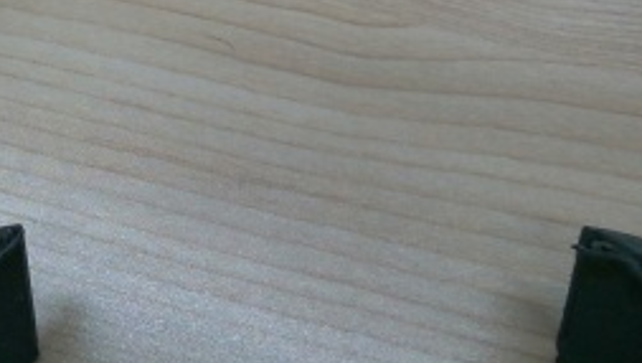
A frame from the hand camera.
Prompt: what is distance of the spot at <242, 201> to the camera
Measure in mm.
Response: About 107 millimetres

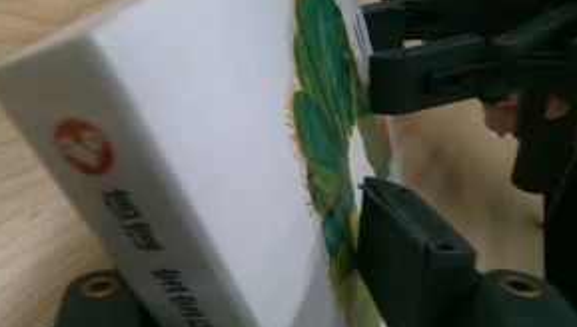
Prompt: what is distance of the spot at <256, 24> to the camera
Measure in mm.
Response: About 74 millimetres

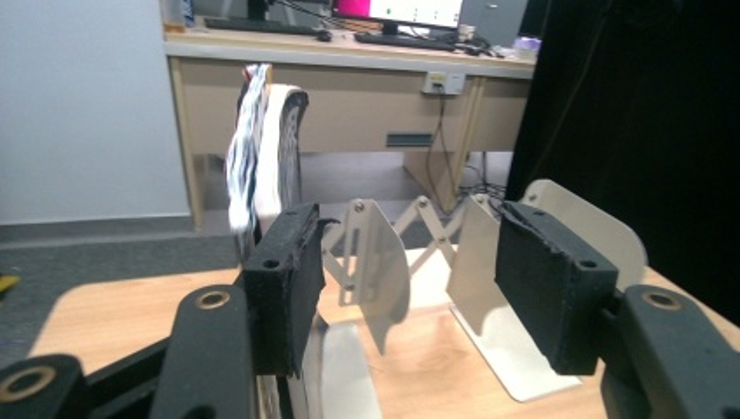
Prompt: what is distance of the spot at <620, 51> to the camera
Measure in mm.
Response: About 1286 millimetres

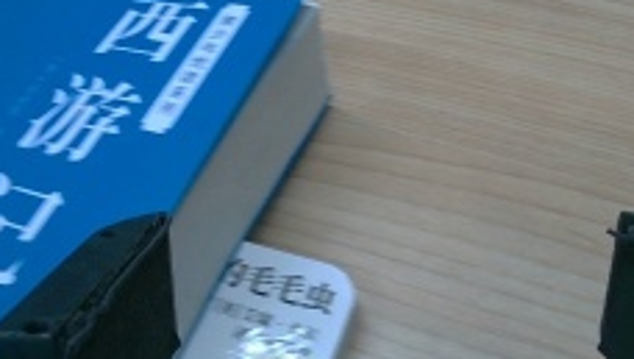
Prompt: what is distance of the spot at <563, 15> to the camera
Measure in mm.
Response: About 208 millimetres

